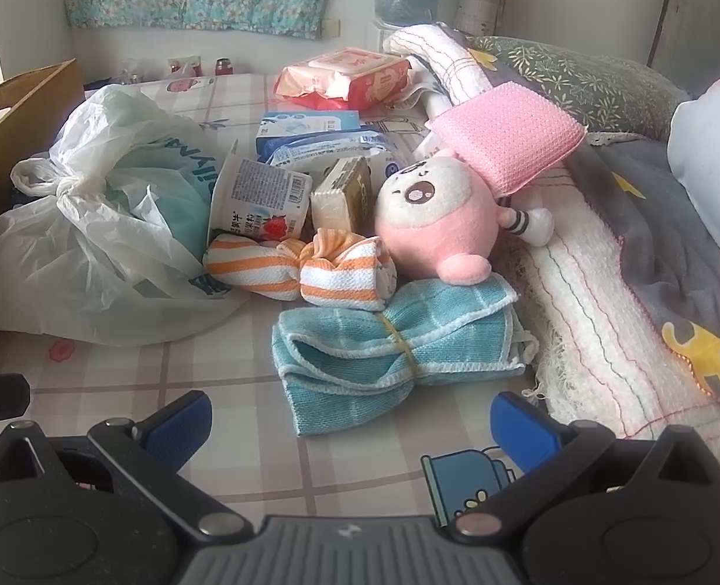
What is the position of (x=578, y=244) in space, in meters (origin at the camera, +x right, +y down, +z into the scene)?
(0.152, -0.033, 0.275)

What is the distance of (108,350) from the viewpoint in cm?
24.4

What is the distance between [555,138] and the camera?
25.5 cm

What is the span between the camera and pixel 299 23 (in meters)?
1.611

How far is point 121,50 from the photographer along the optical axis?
1.646 meters

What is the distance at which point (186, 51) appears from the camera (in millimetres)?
1677

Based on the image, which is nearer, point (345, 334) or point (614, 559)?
point (614, 559)

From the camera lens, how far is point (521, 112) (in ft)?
0.911

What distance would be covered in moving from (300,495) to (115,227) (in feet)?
0.591

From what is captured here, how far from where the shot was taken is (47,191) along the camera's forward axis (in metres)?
0.236

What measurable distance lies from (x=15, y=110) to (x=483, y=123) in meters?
0.401

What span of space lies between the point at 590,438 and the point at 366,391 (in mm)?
139

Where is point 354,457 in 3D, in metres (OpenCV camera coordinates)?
(-0.002, 0.084, 0.211)

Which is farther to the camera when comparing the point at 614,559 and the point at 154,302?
the point at 154,302

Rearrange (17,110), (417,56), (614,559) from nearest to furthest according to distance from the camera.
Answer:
(614,559) → (17,110) → (417,56)

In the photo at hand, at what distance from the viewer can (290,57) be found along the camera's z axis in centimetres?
174.1

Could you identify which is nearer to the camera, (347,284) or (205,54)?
(347,284)

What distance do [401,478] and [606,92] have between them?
52.7cm

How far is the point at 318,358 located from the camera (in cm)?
21.3

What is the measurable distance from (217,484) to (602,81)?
612 mm

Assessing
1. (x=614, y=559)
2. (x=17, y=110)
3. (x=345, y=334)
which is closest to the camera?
(x=614, y=559)

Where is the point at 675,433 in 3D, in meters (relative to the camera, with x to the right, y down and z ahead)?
(0.068, 0.030, 0.072)

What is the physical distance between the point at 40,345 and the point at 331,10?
6.086ft
